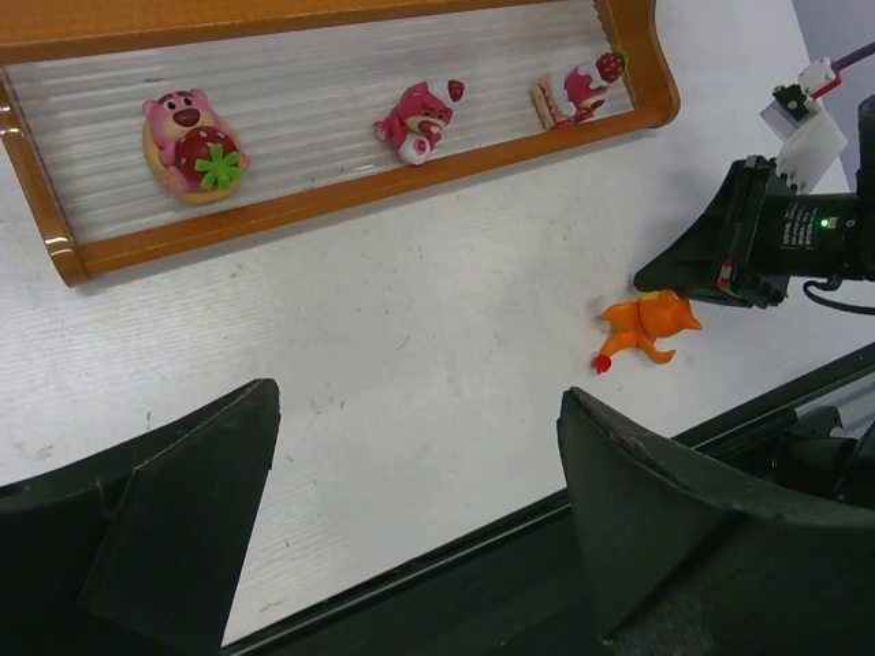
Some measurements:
Q: Suppose a caption reads 'the pink toy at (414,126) appears on the right side of the pink bear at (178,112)'. Is the caption correct?
A: yes
Q: Were the wrist camera rolled upside down about its lens axis, would the pink toy show up to the right or left of the pink bear?
A: left
